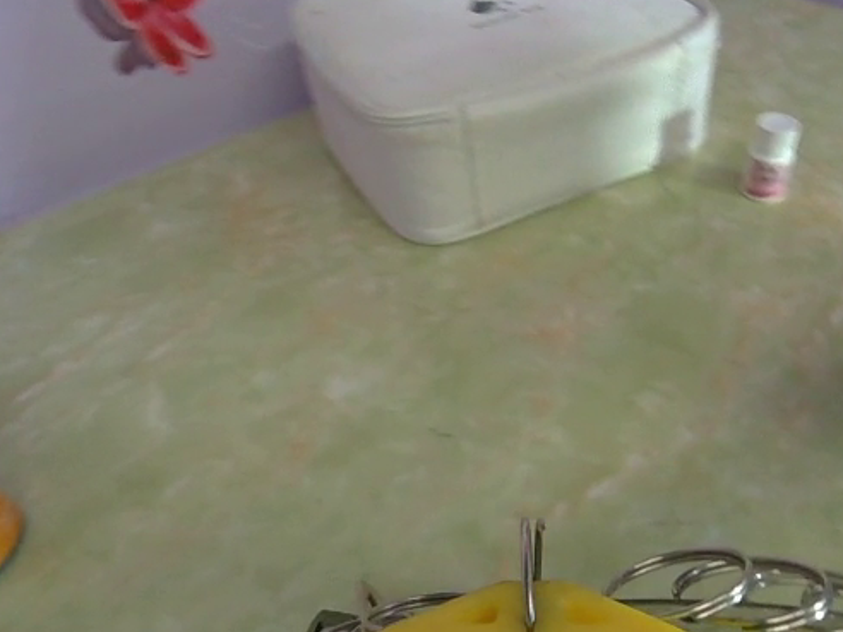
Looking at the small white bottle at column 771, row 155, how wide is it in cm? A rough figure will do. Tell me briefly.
Something like 3 centimetres.

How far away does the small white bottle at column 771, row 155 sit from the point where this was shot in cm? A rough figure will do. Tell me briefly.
About 43 centimetres.

